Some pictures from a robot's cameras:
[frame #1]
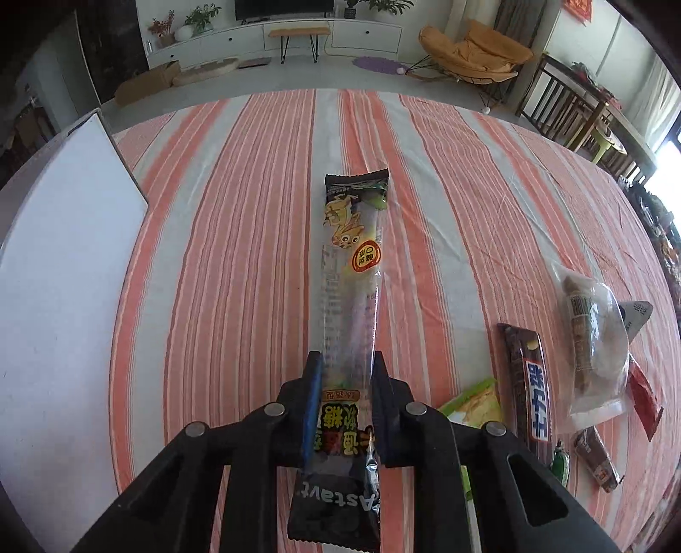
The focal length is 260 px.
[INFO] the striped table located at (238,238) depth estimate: 15.4cm
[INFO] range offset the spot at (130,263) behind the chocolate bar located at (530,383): 3.2cm
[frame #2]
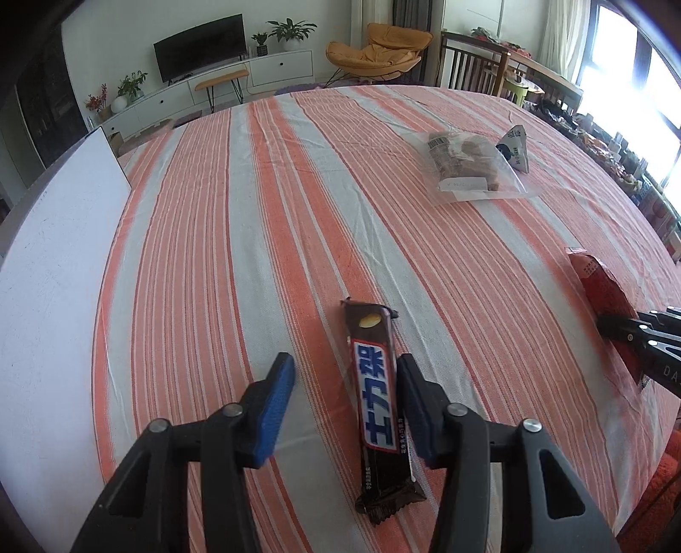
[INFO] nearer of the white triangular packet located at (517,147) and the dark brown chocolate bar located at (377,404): the dark brown chocolate bar
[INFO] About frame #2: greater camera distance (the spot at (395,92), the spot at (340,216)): the spot at (395,92)
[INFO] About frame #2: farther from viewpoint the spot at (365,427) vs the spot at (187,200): the spot at (187,200)
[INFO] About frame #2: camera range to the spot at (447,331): 13.3cm
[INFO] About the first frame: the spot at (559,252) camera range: 17.7cm
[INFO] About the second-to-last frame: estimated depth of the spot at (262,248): 15.2cm
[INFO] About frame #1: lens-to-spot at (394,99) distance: 25.2cm
